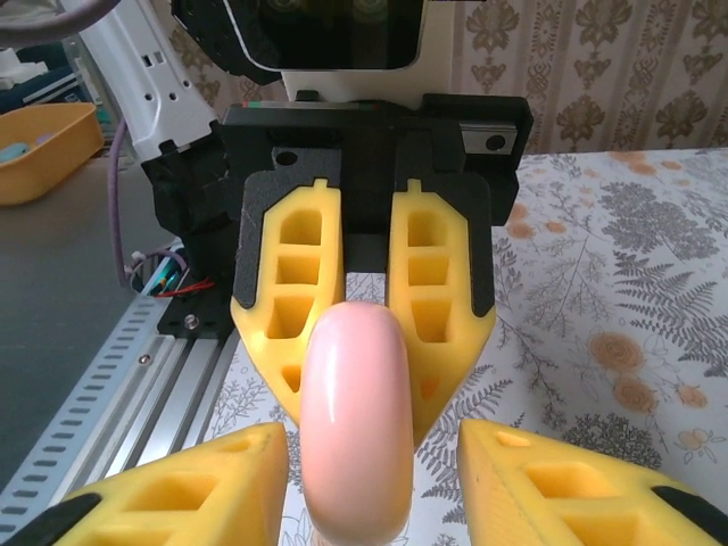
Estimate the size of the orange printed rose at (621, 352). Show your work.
Real size ≈ 4.0 cm
Edges: (590, 352), (642, 352)
Size in pixels = 642 - 590 = 52 px
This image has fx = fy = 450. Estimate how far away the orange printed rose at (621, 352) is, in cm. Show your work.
Distance from the camera = focal length · real size / size in pixels = 450 · 4.0 / 52 = 34.6 cm
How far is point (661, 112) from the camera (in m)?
0.646
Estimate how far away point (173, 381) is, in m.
0.376
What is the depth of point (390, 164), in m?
0.137
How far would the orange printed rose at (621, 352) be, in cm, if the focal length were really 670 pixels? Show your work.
Distance from the camera = focal length · real size / size in pixels = 670 · 4.0 / 52 = 51.5 cm
